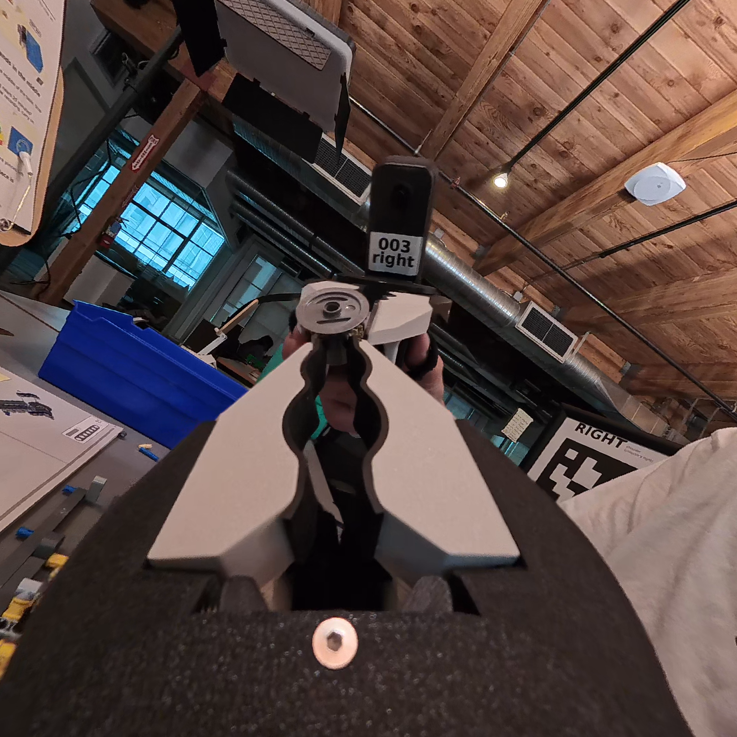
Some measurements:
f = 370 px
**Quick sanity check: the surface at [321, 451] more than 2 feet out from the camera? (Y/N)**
Y

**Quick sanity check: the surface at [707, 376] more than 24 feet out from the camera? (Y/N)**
N

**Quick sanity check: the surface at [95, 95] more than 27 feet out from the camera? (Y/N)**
N

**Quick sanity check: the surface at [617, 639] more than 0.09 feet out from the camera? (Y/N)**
Y

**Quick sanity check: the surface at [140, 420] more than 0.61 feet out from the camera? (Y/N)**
Y

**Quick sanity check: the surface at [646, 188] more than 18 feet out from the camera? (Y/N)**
N

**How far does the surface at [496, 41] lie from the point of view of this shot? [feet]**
roughly 7 feet

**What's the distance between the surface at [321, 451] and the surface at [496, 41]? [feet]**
roughly 8 feet

